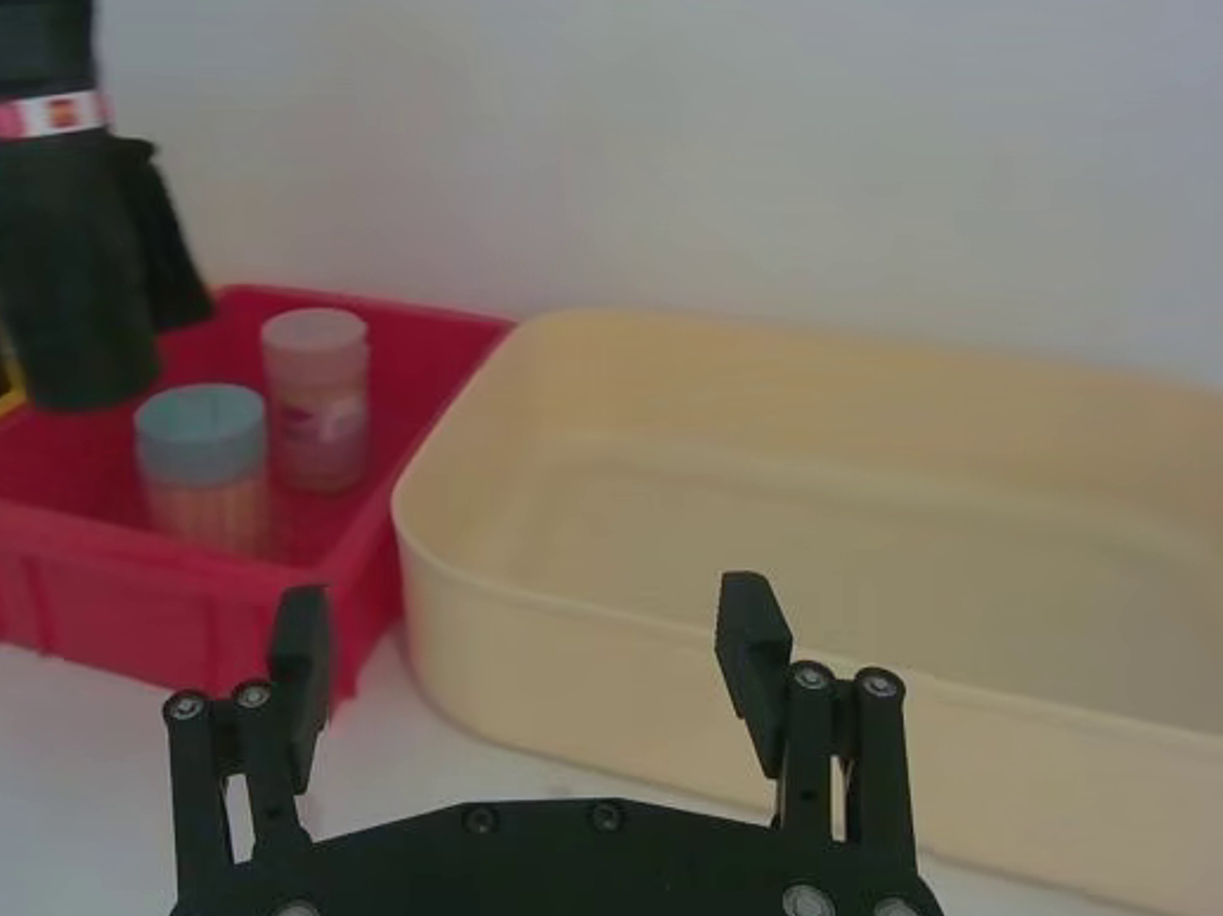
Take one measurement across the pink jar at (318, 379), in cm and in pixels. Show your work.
True size ≈ 8.9 cm
Edge pixels: (312, 310), (329, 491)
Apparent size = √((329 - 312)² + (491 - 310)²) = 182 px
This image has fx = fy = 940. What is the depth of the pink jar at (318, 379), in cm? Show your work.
Distance = focal length × true size / apparent size = 940 × 8.9 / 182 = 46.0 cm
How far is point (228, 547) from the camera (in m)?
0.368
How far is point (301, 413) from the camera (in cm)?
44.1
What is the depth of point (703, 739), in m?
0.288
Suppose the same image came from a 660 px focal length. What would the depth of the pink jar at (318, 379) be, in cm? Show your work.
Distance = focal length × true size / apparent size = 660 × 8.9 / 182 = 32.3 cm
